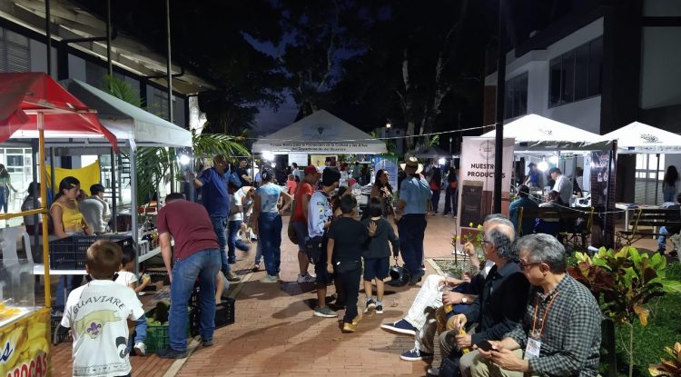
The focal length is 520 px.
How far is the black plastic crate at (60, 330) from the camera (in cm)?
569.5
